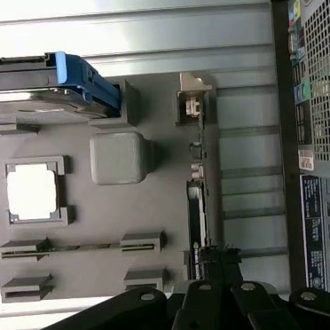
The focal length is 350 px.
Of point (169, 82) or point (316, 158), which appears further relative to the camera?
point (169, 82)

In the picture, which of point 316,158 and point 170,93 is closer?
point 316,158

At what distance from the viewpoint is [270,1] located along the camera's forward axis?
313 mm

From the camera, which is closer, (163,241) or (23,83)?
(23,83)

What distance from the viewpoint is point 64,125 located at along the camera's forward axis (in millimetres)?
341

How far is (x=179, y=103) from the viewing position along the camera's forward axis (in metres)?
0.294

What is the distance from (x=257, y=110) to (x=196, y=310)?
267 mm

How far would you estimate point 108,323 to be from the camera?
91mm

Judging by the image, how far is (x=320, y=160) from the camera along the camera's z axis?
0.849 ft

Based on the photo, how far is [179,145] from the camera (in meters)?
0.333

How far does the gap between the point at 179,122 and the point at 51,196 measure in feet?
0.445

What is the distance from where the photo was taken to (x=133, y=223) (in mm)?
340

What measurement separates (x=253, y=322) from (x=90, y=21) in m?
0.327

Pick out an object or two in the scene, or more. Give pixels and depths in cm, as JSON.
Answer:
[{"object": "gpu", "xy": [195, 208], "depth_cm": 26.0}]

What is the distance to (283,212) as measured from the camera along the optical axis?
332mm

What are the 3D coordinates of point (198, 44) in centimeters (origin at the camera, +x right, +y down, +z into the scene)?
(3.2, -11.6, 33.3)

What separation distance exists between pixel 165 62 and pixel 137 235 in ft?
0.548

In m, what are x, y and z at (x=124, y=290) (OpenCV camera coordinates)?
(-0.039, 0.120, 0.341)
